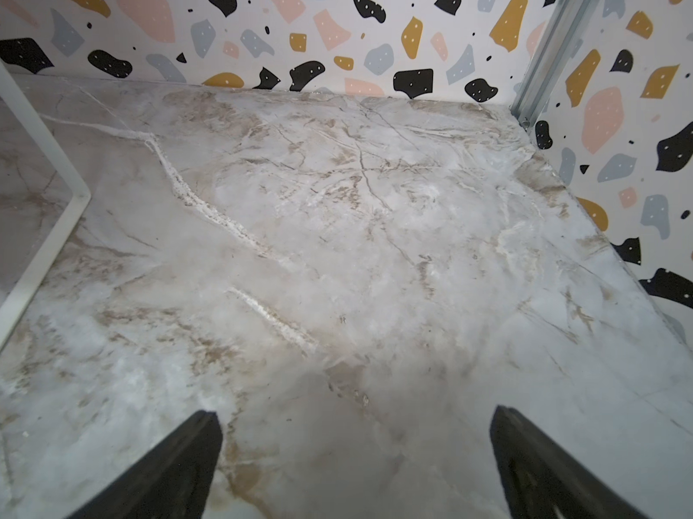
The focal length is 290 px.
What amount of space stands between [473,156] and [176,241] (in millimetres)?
290

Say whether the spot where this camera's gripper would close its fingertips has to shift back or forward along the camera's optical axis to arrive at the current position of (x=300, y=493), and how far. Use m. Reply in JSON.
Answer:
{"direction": "forward", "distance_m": 0.035}

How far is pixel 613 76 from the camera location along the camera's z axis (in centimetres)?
30.3

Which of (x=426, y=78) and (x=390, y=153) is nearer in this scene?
(x=390, y=153)

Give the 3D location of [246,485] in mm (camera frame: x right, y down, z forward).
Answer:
(-44, 94, 132)

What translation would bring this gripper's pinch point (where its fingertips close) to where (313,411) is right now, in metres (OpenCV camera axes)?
(-0.021, 0.023, 0.055)

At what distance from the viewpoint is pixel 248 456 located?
13.8 centimetres

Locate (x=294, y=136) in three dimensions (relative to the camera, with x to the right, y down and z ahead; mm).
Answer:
(-54, -121, 307)

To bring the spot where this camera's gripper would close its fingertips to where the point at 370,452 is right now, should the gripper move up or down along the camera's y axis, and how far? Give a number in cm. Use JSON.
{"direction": "down", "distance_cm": 3.7}

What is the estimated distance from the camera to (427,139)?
12.69 inches

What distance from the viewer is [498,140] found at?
33.2 centimetres

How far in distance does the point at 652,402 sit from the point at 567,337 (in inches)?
1.96

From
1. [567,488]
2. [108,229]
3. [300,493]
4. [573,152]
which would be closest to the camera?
[567,488]

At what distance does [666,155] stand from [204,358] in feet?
1.340

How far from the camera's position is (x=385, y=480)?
13.5cm

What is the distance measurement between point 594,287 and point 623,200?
15.4cm

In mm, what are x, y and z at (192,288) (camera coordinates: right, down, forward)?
(-98, 17, 190)

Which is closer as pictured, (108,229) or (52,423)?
(52,423)

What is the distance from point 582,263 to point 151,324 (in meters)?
0.306

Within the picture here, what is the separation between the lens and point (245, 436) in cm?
14.3

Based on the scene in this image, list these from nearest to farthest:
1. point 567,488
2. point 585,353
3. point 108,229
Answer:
point 567,488, point 585,353, point 108,229

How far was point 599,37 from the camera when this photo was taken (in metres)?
0.317

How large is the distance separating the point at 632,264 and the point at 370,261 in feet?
0.922

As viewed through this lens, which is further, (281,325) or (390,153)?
(390,153)

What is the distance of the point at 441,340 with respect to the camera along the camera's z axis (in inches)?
6.99

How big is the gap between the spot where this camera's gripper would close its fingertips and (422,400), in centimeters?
7.4

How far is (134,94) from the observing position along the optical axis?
13.25 inches
